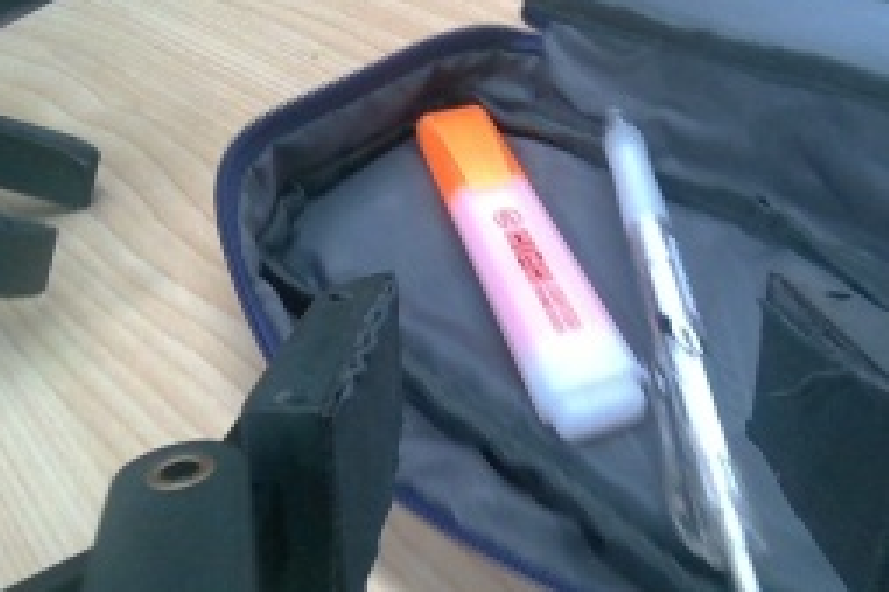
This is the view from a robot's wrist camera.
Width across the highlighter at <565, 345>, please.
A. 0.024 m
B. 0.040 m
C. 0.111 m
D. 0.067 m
A
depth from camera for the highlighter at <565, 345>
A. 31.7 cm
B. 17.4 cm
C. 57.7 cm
B
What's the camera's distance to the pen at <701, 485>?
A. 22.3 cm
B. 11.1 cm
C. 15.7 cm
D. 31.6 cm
C
